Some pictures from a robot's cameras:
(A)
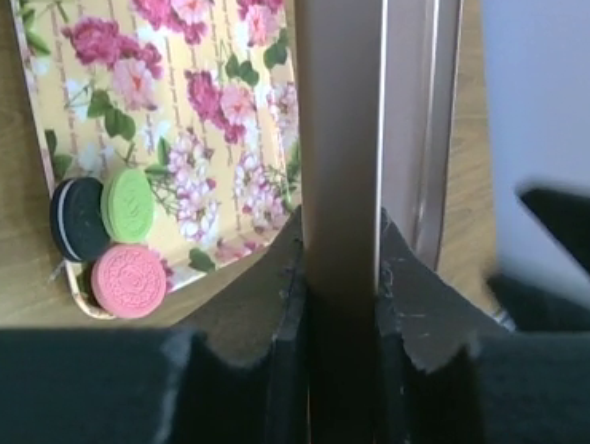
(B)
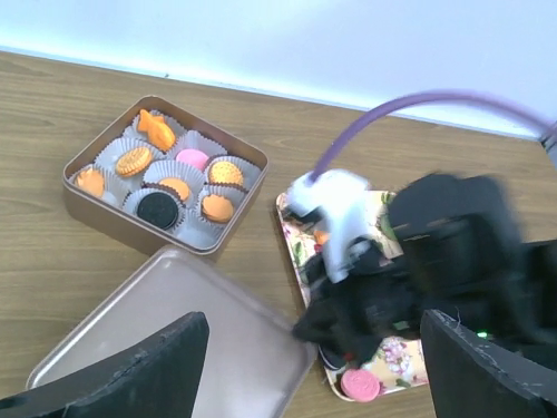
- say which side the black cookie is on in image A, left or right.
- Left
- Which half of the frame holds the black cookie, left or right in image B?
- Left
